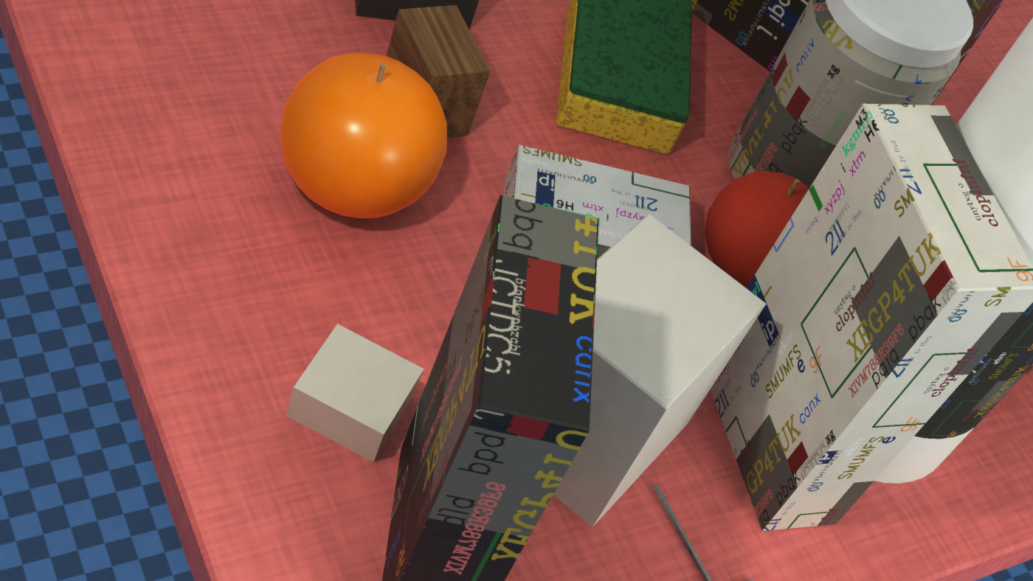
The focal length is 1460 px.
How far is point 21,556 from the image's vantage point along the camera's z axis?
1439 millimetres

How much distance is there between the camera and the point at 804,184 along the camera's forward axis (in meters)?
0.728

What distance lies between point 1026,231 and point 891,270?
0.180ft

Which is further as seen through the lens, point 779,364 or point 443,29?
point 443,29

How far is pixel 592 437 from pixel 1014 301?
173 millimetres

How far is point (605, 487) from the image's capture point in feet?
2.001

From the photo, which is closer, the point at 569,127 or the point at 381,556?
the point at 381,556

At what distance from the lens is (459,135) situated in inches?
29.74

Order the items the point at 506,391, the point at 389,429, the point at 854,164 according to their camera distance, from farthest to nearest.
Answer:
1. the point at 389,429
2. the point at 854,164
3. the point at 506,391

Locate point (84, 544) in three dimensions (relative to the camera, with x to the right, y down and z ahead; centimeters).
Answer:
(-43.4, 25.5, 146.4)

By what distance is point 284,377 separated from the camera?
25.06 inches

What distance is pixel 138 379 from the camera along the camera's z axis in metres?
0.621

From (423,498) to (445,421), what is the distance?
0.102 ft

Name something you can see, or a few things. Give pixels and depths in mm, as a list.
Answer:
- block [354, 392]: 614 mm
- sponge [627, 71]: 776 mm

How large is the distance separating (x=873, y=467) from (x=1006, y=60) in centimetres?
18.0

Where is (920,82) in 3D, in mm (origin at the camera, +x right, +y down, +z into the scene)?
(192, -99, 695)

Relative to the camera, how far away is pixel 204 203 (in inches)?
26.94

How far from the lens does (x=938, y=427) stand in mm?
654
